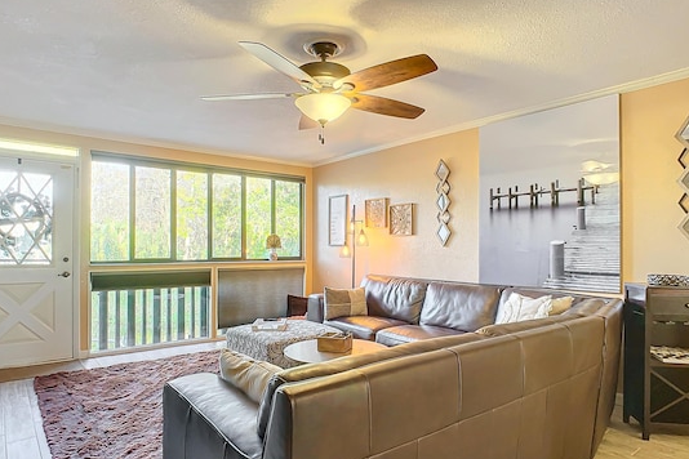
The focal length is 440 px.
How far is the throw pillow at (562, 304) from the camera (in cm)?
306.5
